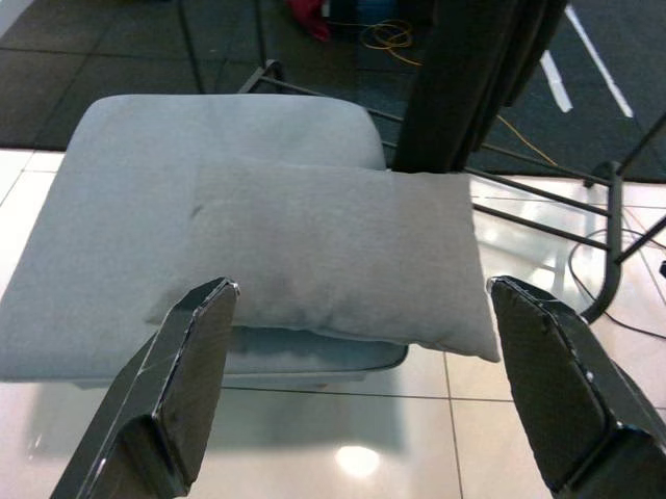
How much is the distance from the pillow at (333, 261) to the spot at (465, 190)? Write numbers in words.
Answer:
twenty-six centimetres
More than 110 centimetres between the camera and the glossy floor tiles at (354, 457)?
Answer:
no
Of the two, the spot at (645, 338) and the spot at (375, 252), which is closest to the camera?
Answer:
the spot at (375, 252)
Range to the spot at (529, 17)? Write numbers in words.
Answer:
fifty-two centimetres
